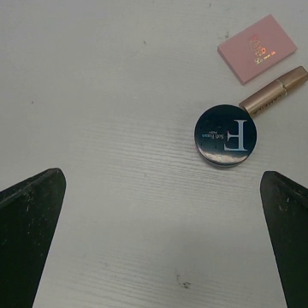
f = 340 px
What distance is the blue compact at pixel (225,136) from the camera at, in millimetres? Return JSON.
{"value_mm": 333}
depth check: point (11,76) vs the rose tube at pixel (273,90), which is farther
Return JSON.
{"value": "point (11,76)"}
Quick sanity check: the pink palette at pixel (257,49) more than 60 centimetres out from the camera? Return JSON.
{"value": false}
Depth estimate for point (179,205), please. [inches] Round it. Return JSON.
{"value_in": 14}
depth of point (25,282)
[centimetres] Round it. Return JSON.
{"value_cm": 12}
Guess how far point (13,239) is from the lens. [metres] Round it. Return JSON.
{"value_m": 0.11}
